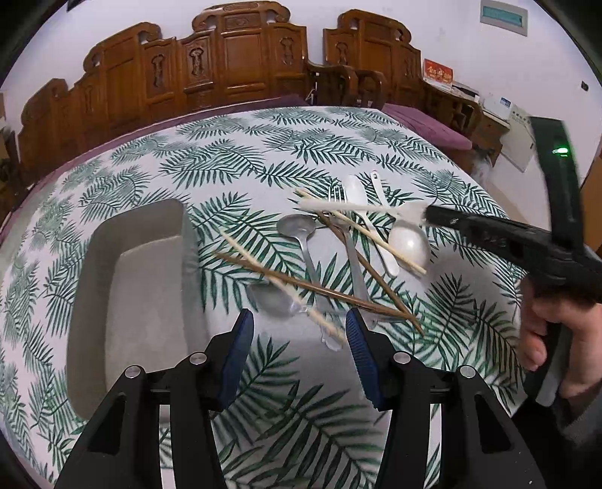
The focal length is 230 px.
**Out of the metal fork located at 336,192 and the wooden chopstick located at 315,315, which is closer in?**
the wooden chopstick

